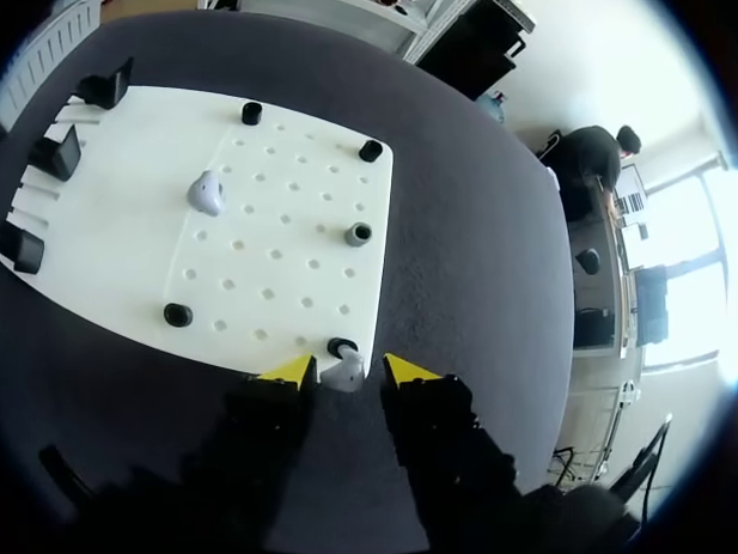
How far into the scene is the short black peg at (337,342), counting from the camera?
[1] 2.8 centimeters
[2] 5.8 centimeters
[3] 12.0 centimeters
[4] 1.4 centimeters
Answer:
[3]
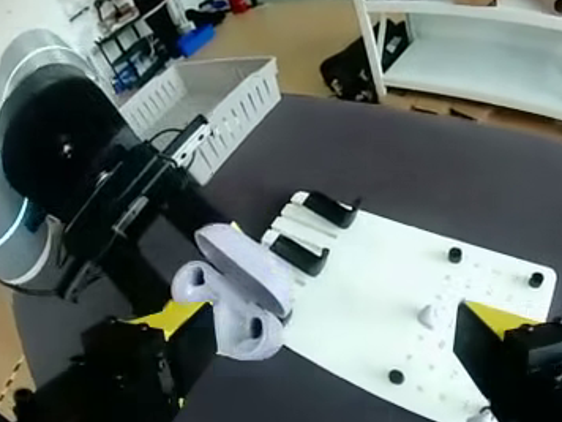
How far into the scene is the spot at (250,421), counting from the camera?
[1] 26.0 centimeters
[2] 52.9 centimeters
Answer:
[1]
